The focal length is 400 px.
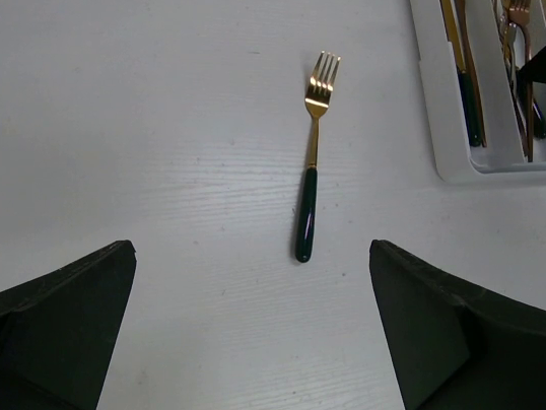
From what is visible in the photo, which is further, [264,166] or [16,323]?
[264,166]

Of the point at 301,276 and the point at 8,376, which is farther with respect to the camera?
the point at 301,276

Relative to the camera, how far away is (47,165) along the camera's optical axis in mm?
286

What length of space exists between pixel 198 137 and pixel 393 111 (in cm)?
20.3

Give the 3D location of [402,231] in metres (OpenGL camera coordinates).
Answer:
(0.125, -0.026, -0.386)

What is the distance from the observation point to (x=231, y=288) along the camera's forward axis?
1.049ft

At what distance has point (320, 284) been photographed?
347mm

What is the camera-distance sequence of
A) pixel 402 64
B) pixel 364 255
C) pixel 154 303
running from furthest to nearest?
pixel 402 64 > pixel 364 255 > pixel 154 303

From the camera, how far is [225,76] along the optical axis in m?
0.346

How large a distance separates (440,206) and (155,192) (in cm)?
28.1

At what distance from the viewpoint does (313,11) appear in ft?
1.276

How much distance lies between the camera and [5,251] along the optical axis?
0.268 metres

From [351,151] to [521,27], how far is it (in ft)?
0.958

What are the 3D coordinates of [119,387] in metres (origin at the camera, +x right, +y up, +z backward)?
(-0.110, -0.131, -0.280)

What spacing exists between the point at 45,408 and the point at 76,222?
22.0 centimetres

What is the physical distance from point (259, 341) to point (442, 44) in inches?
13.07

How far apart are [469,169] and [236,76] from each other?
0.233m

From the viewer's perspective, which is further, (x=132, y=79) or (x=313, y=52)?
(x=313, y=52)

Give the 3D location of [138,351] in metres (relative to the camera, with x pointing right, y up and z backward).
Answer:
(-0.099, -0.108, -0.288)

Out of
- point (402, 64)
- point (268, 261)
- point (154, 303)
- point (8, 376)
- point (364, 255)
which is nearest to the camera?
point (8, 376)

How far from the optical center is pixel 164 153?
1.040ft

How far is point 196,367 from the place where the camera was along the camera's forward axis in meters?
0.301

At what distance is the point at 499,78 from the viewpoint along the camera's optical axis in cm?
42.7
